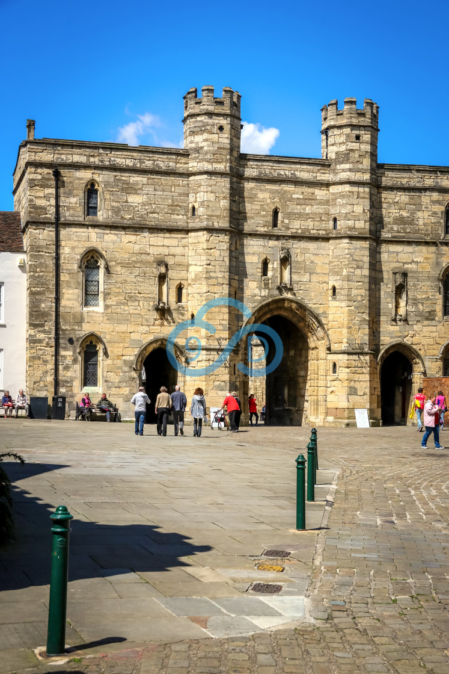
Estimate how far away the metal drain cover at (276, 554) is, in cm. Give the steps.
Opposite edges: (262, 553), (290, 554)
Real size ≈ 27.9 cm
Size in pixels = √((290 - 262)² + (554 - 553)²) = 28 px
Focal length ≈ 790 px
Distance from the camera = focal length × real size / size in pixels = 790 × 27.9 / 28 = 787.2 cm
